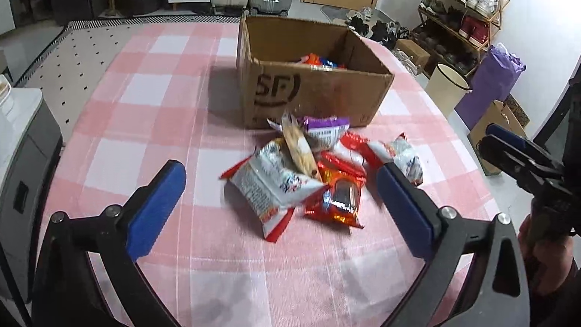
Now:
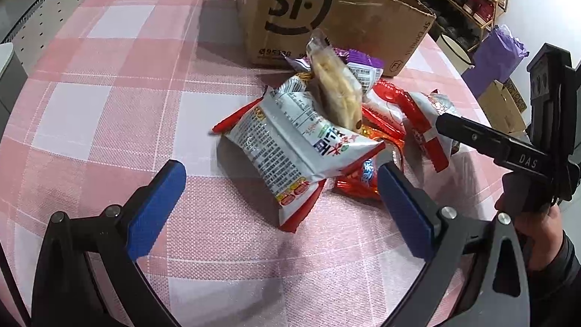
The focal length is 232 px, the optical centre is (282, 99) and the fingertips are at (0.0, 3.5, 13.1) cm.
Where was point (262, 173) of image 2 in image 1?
[250, 203]
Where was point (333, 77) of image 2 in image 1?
[295, 143]
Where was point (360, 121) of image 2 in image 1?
[317, 169]
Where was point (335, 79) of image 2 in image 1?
[296, 143]
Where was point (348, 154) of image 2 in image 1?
[302, 191]
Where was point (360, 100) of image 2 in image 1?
[321, 153]
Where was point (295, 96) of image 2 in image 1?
[269, 156]
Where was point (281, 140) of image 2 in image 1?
[261, 183]
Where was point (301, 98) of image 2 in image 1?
[273, 157]
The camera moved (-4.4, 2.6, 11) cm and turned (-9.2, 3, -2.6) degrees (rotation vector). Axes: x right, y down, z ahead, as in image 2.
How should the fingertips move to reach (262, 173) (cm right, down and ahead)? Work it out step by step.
In image 1: (250, 203)
Lens distortion: too large to triangulate
Depth ≈ 17.8 cm
Right of the camera ≈ -1.6 cm
Down from the camera ≈ 5.9 cm
From the fingertips = (right, down, depth) - fingertips = (-1.6, 5.9, 17.8) - (0.0, 3.5, 13.1) = (-1.6, 2.4, 4.7) cm
Between the fingers? no
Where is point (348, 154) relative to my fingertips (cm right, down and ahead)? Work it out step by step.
In image 1: (302, 191)
Lens distortion: small
Corrected for the turn = (302, 191) rotated by (9.2, -3, 2.6) degrees = (286, 150)
Shift in x = 286 - 348 = -62 px
Pixels from centre = 286 - 282 = 4 px
Depth = (focal length · move right - pixels from centre · move ahead) / shift = (232 · (-4.4) - 4 · 11) / (-62) = (-1020.8 - 44) / (-62) = -1064.8 / (-62) = 17.2 cm
Right of the camera ≈ 5.0 cm
Down from the camera ≈ 4.2 cm
From the fingertips = (right, down, depth) - fingertips = (5.0, 4.2, 17.2) - (0.0, 3.5, 13.1) = (5.0, 0.7, 4.1) cm
Between the fingers? no
